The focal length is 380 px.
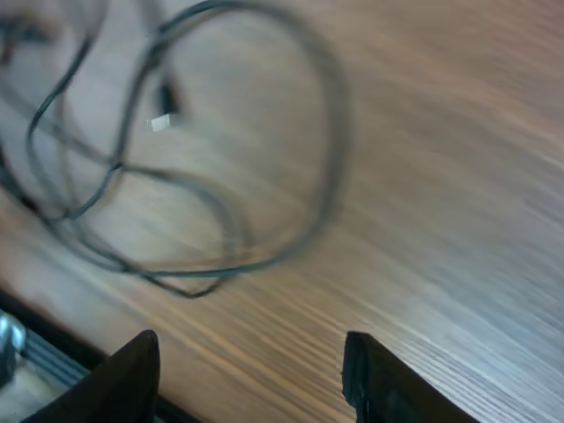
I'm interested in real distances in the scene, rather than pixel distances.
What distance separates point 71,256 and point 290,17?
26.1cm

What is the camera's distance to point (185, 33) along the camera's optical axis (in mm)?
194

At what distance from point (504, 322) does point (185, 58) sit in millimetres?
225

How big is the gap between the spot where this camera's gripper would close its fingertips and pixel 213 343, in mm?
225

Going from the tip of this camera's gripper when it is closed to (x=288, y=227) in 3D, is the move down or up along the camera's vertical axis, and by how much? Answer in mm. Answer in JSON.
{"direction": "up", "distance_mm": 25}

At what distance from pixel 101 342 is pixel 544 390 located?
0.351 meters

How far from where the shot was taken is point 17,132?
26.4cm

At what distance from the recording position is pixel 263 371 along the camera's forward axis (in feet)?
0.981

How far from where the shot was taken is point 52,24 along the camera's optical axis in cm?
21.5

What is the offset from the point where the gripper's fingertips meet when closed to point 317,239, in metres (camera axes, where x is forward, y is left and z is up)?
(0.133, -0.027, 0.018)

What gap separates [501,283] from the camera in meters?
0.206

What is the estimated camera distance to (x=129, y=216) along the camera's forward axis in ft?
0.877

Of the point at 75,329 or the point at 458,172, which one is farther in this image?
the point at 75,329

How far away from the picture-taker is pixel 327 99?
0.189m

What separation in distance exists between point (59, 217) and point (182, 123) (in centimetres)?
15.1

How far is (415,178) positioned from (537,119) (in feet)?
0.179

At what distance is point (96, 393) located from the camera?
0.061m

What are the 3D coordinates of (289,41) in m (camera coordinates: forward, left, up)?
(0.182, -0.003, 0.081)

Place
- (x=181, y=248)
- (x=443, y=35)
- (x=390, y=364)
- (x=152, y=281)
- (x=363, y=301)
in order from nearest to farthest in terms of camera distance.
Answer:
(x=390, y=364) < (x=443, y=35) < (x=363, y=301) < (x=181, y=248) < (x=152, y=281)

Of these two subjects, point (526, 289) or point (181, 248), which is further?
point (181, 248)

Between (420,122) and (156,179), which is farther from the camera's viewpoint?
(156,179)

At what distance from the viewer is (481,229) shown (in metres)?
0.196

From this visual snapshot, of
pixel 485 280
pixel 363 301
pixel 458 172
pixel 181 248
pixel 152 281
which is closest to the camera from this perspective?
pixel 458 172

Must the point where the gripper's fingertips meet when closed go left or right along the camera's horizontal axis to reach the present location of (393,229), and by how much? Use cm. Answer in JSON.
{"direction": "right", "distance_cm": 6.6}

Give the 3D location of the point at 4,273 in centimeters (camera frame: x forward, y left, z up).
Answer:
(35.9, 27.6, -6.1)

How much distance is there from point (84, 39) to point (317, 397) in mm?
293

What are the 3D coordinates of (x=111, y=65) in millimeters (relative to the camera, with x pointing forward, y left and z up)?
(216, 100, 86)
